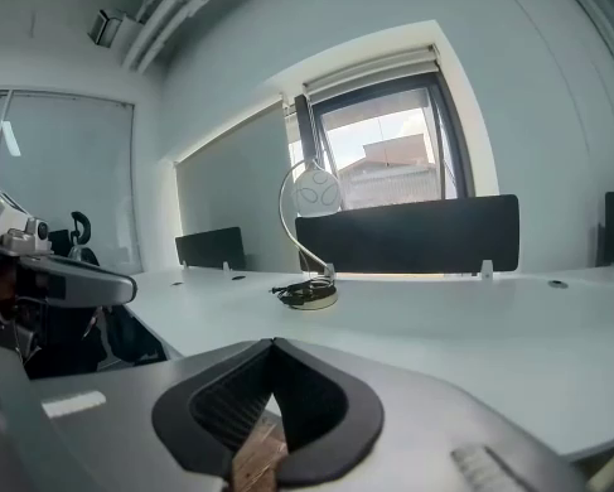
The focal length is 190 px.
From the spot at (329, 88), how far is the lamp at pixel (315, 196) in cm? Leave out the unit. -> 82.9
From the spot at (214, 207), how far is the spot at (187, 270) in cm? Leave out the unit. -> 50.3
From the spot at (284, 131), how far is the spot at (255, 312) in cm? Leave out the unit. -> 92.7
From the spot at (146, 173), how far is the spot at (335, 336) in cm? Leave out the unit. -> 189.3
depth from camera for the spot at (335, 336)
(in cm) Leave out the unit. -> 35.8
Which is the more distant of the spot at (255, 312) and the spot at (329, 88)? -> spot at (329, 88)
Tell me the distance from the viewpoint to the lamp at pixel (315, 196). (in cm) Leave out the unit. -> 43.5
